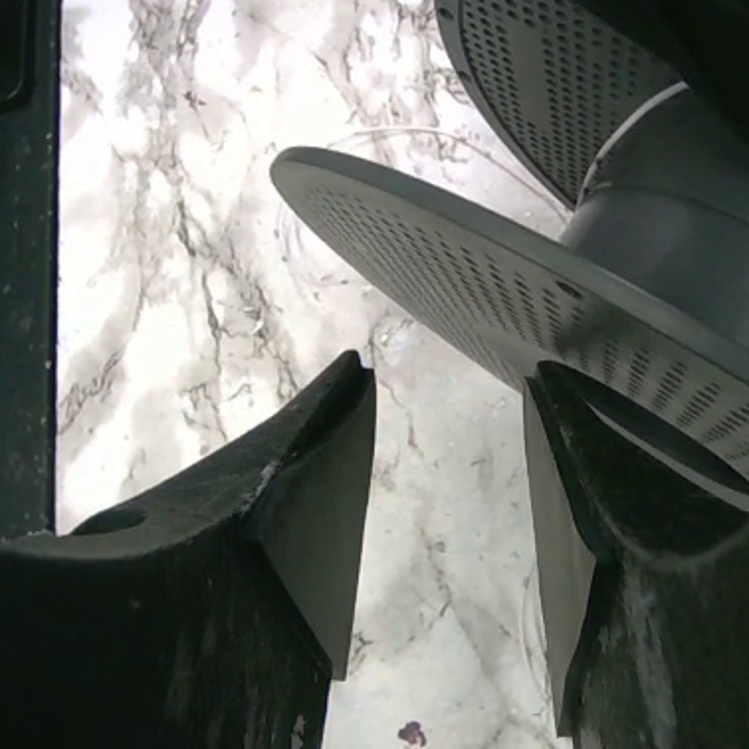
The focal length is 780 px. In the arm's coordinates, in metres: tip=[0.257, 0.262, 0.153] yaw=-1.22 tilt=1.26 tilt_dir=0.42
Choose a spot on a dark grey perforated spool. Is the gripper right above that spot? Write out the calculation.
Dark grey perforated spool: at (502, 292)
Going straight down, the gripper lands at: (547, 479)
Offset right in the picture ≈ 0.017 m, ignoring height (the point only appears left of the landing spot because of the viewpoint)
Offset up in the picture ≈ 0.006 m
Picture right, in the arm's axes = (cos(yaw), sin(yaw)) = (cos(-1.22), sin(-1.22)) = (0.344, -0.939)
Picture up, in the arm's axes = (-sin(yaw), cos(yaw)) = (0.939, 0.344)
Move = offset right × picture right + offset up × picture up = 0.017 × (0.344, -0.939) + 0.006 × (0.939, 0.344) = (0.011, -0.014) m
Target = tip + move = (0.257, 0.262) + (0.011, -0.014) = (0.268, 0.248) m
Distance to move = √(0.011² + (-0.014)²) = 0.018 m
Lined up (within 0.02 m)? 0.018 < 0.02, so yes
